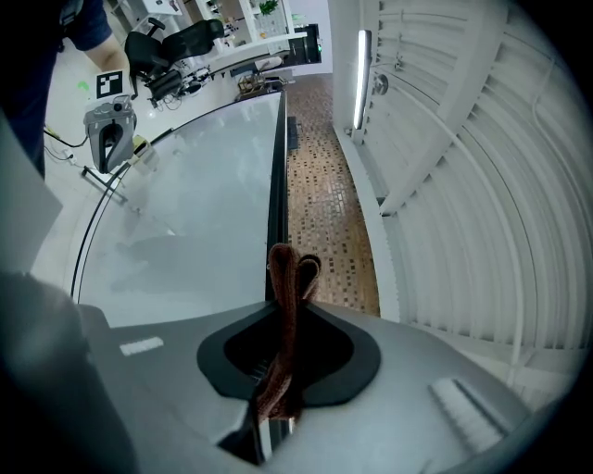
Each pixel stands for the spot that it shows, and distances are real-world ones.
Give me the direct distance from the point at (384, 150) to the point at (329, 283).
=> 181.6 cm.
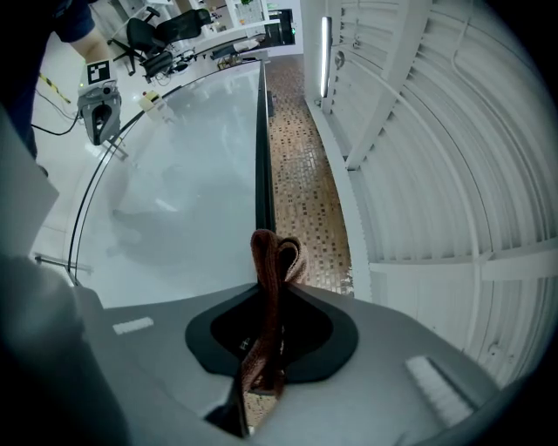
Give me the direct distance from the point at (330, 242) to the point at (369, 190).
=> 88.5 cm.
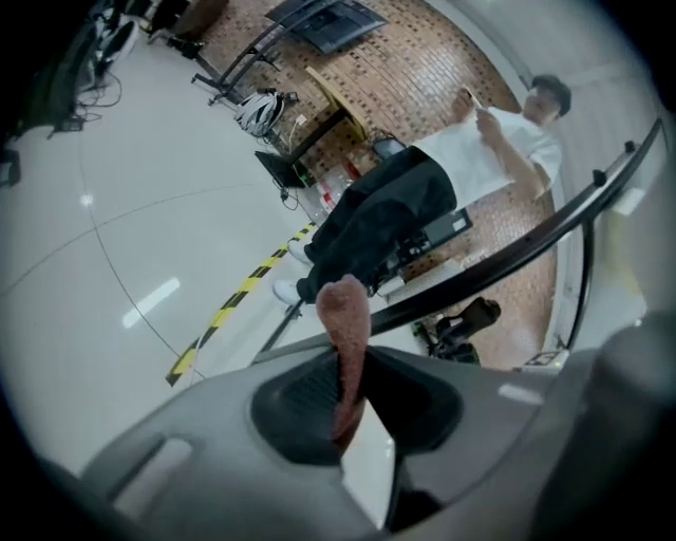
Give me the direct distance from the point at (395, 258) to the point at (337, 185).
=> 72.3 cm.
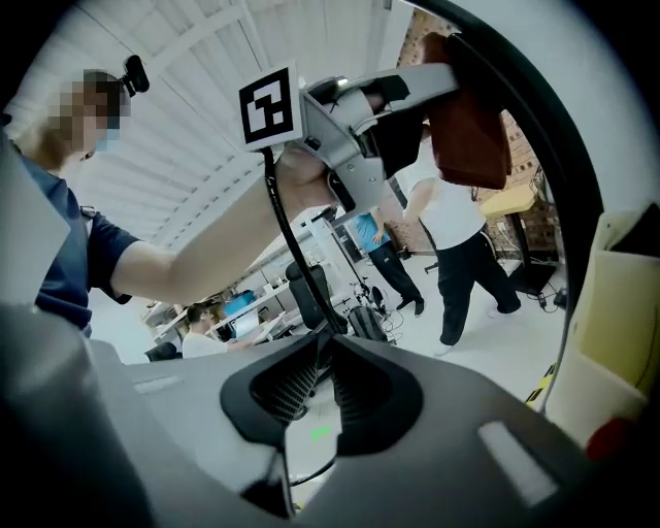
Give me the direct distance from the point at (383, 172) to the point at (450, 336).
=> 123.7 cm.
